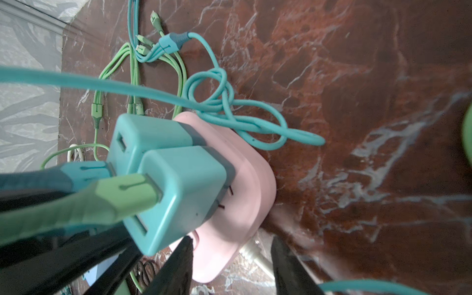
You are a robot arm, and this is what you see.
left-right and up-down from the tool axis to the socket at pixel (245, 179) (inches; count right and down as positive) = 0.4, -1.2
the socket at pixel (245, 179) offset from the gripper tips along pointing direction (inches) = 0.6
